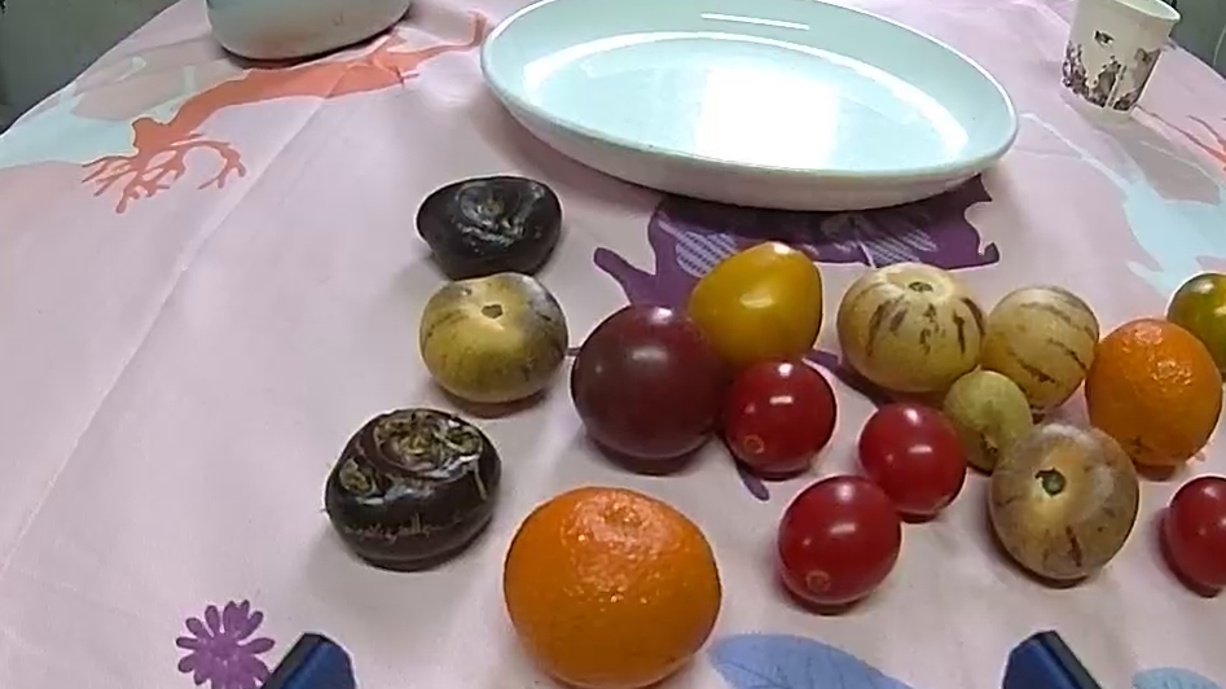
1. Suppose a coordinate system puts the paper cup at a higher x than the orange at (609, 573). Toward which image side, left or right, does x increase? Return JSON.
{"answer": "right"}
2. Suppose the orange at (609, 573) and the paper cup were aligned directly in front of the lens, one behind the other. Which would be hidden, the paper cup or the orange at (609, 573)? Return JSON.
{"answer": "the paper cup"}
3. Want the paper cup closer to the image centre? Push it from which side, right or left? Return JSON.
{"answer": "right"}
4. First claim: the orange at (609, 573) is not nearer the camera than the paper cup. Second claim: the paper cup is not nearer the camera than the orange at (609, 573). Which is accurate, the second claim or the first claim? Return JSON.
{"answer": "the second claim"}
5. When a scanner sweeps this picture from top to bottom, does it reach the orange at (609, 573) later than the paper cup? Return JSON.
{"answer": "yes"}
